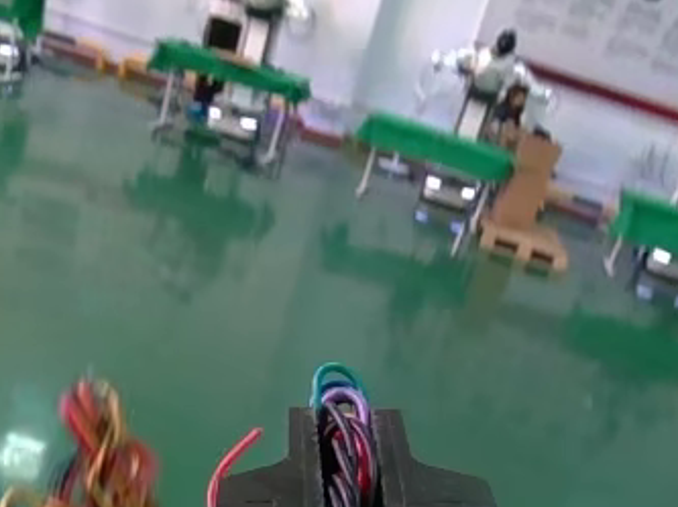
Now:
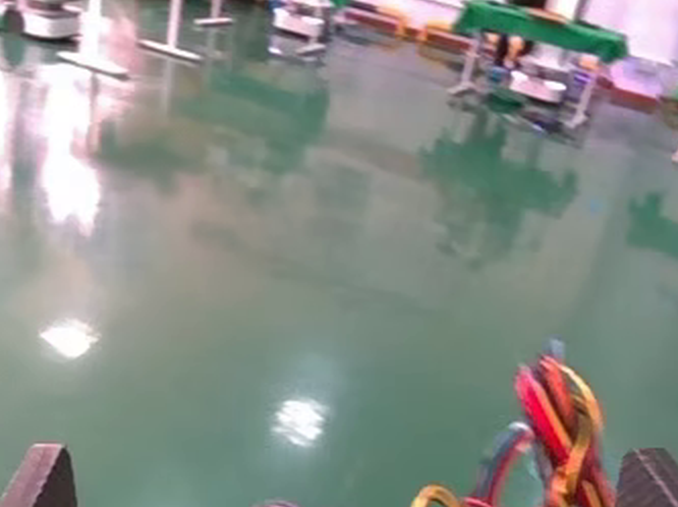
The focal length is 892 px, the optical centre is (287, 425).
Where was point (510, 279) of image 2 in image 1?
[208, 306]
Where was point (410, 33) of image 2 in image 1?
[109, 67]
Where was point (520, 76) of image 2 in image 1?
[215, 113]
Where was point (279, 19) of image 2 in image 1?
out of view
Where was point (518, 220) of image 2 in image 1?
[222, 249]
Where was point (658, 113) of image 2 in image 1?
[343, 150]
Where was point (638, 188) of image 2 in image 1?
[327, 219]
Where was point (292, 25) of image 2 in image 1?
out of view
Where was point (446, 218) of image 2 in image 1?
[147, 249]
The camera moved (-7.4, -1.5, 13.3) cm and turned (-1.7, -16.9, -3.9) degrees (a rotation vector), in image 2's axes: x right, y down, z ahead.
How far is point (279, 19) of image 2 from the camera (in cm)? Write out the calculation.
In image 1: out of view, so can't triangulate
Estimated depth ≈ 637.5 cm
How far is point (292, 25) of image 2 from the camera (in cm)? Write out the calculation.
In image 1: out of view, so can't triangulate
Estimated depth ≈ 637.3 cm
